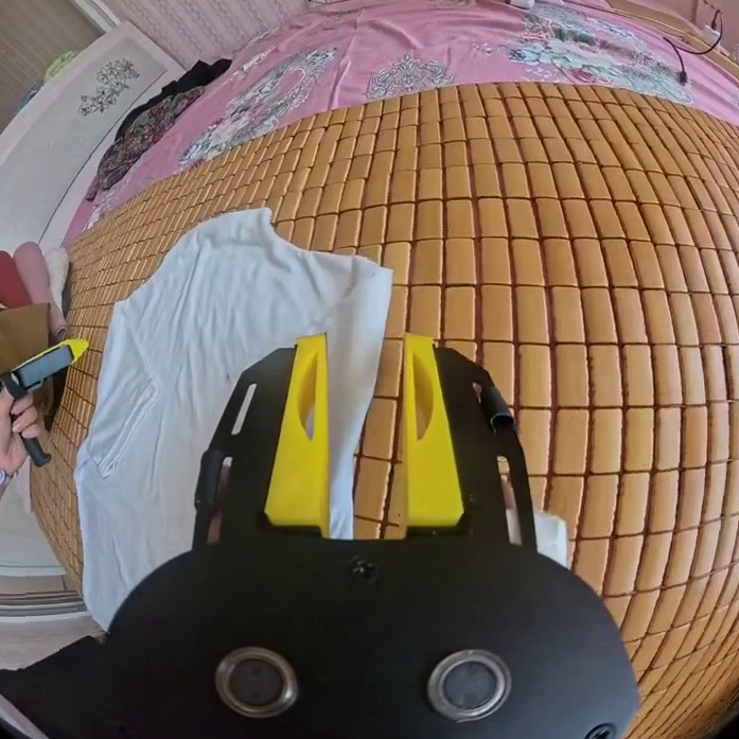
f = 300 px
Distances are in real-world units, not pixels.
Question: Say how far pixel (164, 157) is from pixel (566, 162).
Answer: 30.5 inches

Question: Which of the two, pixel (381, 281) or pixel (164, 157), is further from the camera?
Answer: pixel (164, 157)

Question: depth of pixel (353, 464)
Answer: 7.4 inches

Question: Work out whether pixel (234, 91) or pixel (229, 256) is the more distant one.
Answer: pixel (234, 91)

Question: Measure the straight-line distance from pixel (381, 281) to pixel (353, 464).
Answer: 4.9 inches

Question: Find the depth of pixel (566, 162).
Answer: 7.0 inches

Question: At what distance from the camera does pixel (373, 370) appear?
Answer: 7.5 inches

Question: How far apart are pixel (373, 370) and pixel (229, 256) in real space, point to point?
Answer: 8.1 inches

